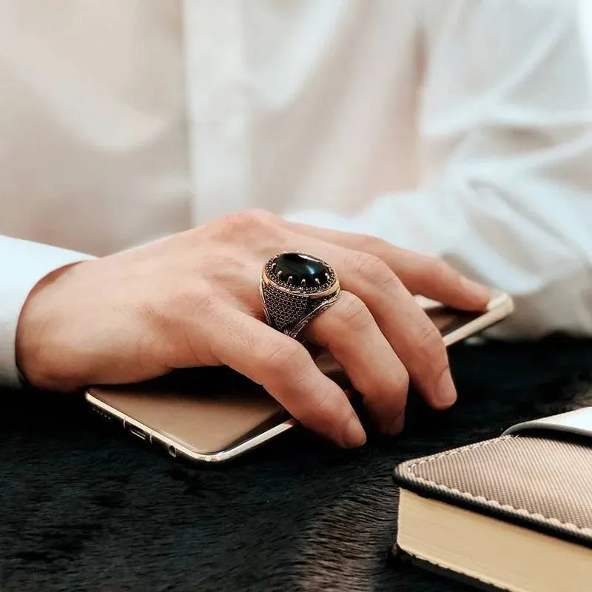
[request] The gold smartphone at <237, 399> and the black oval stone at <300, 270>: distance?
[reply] 0.048 metres
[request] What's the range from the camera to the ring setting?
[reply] 0.400 metres
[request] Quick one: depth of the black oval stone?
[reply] 0.405 metres
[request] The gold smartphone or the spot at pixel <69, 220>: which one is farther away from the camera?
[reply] the spot at pixel <69, 220>
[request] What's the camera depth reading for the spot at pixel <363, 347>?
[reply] 0.402 metres
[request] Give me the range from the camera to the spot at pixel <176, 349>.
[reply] 0.406 metres
